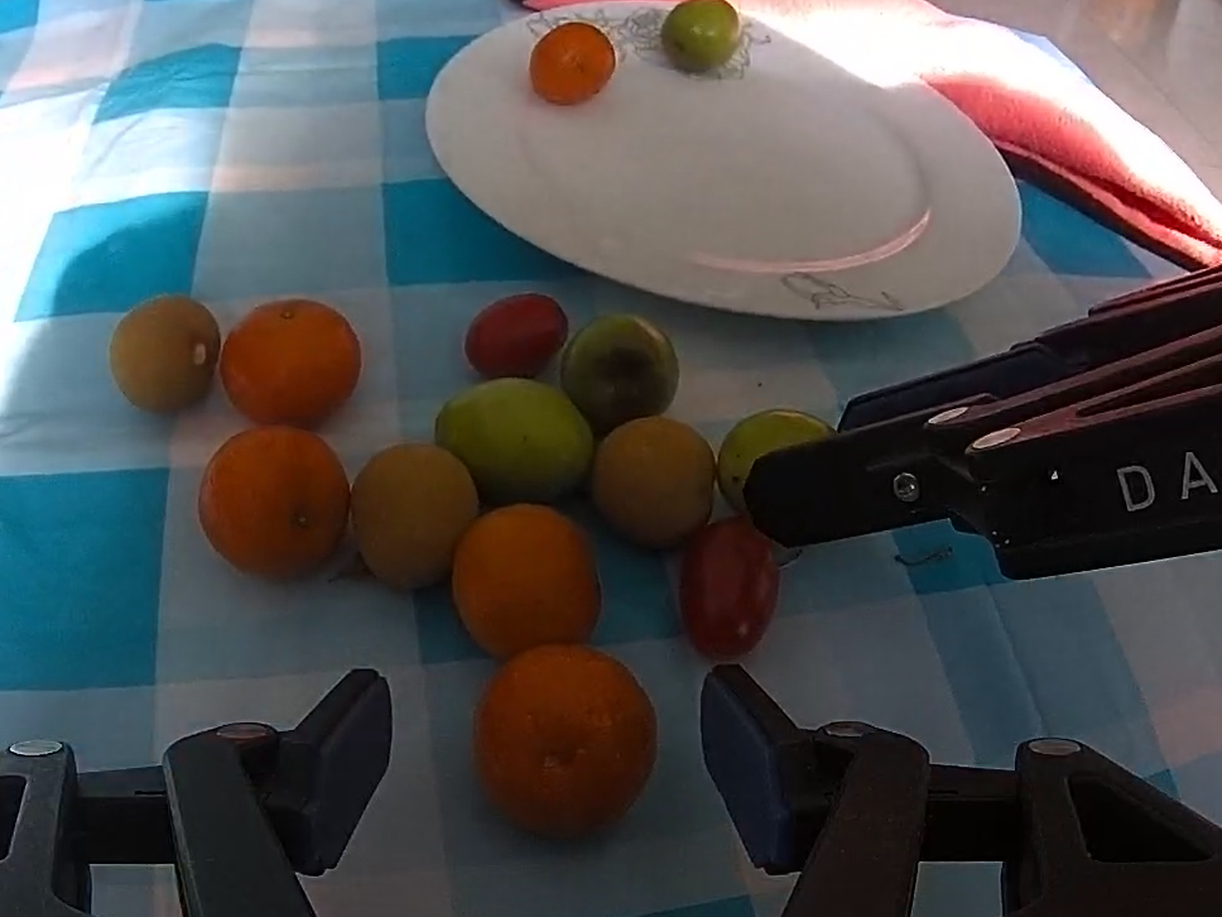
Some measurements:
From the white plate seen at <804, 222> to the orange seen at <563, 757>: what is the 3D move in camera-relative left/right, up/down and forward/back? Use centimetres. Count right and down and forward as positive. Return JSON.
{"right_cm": -7.8, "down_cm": 12.6, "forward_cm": -13.1}
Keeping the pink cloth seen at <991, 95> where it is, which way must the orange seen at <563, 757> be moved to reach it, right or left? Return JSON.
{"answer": "right"}
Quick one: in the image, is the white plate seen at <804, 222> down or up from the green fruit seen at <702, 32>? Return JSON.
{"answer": "down"}
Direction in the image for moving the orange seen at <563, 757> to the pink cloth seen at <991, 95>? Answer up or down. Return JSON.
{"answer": "up"}
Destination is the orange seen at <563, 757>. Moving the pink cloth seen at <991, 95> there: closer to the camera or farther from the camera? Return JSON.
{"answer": "closer"}
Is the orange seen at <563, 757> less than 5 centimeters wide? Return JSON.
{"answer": true}
